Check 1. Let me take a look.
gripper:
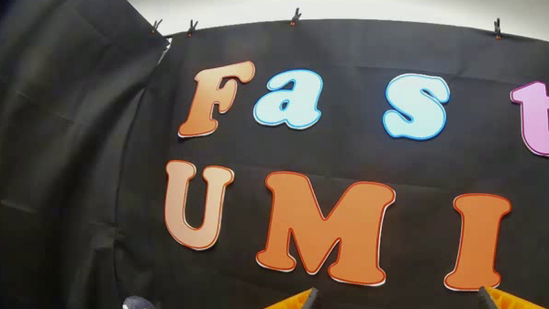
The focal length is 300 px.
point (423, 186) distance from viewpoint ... 70.0 cm
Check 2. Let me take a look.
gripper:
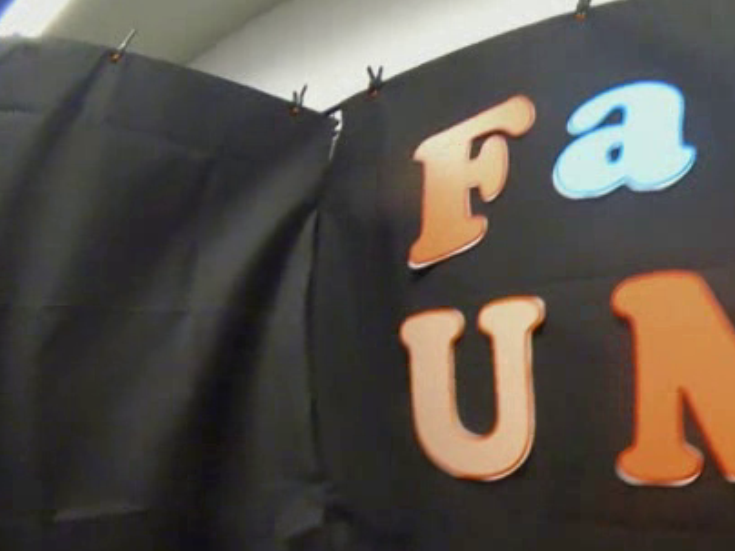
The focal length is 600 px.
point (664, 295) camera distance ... 72.0 cm
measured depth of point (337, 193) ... 140.5 cm
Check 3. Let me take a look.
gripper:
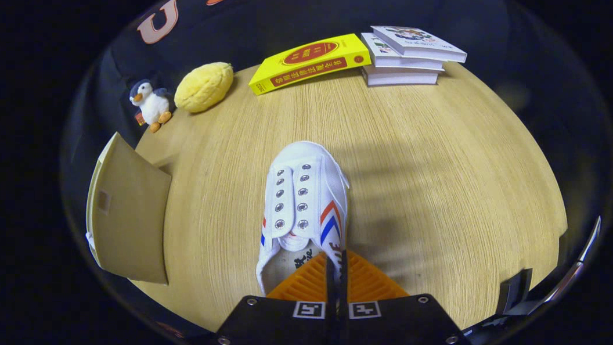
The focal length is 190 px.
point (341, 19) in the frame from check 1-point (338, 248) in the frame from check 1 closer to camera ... point (338, 248) in the frame from check 1
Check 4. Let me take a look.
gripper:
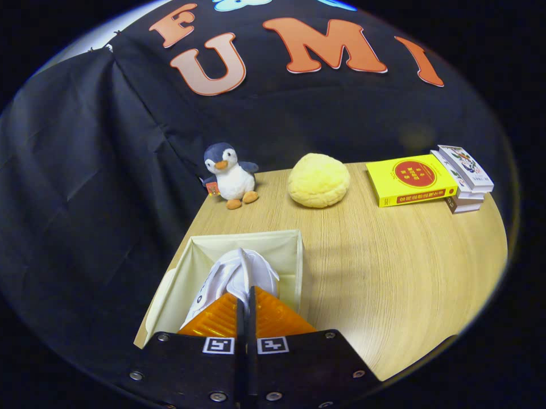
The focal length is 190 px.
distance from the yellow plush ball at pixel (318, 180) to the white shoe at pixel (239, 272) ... 33.9 cm
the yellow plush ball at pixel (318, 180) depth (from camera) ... 43.1 cm
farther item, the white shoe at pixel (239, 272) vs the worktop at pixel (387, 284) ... the worktop
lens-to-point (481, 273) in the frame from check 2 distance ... 98.9 cm
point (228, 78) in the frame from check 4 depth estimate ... 52.6 cm
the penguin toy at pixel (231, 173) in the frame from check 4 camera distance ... 53.5 cm
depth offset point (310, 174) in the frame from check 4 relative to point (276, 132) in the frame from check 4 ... -23.0 cm
